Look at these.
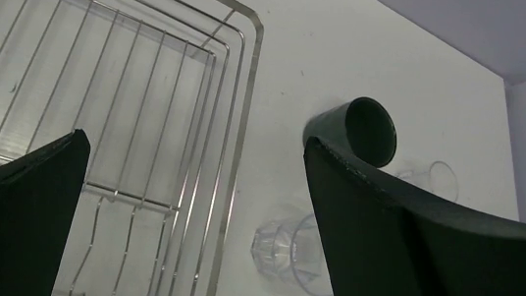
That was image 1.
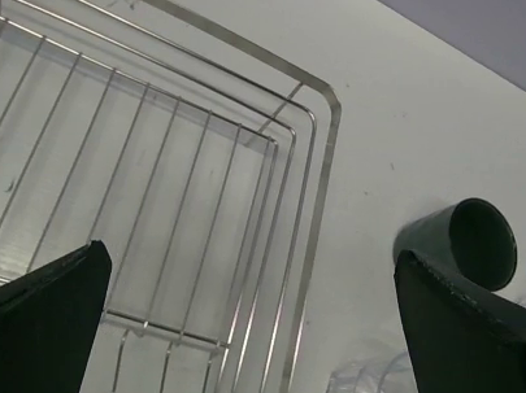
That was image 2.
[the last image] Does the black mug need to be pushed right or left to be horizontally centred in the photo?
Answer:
left
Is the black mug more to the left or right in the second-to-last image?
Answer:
right
